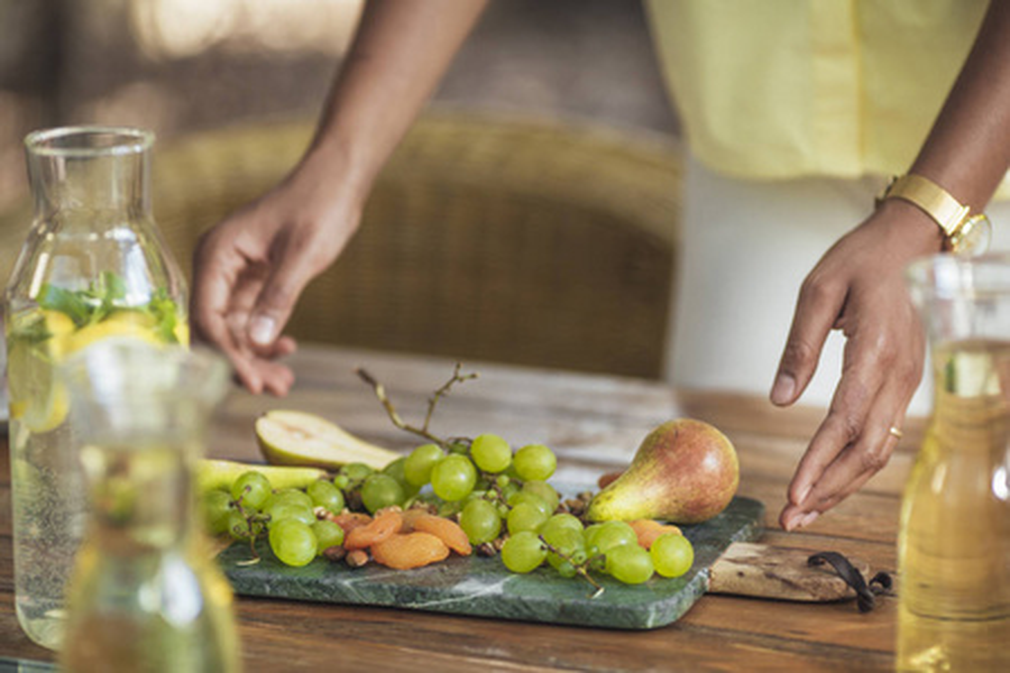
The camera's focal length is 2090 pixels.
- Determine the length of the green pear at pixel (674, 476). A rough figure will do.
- 9 cm
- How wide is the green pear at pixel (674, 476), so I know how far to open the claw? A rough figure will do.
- 6 cm
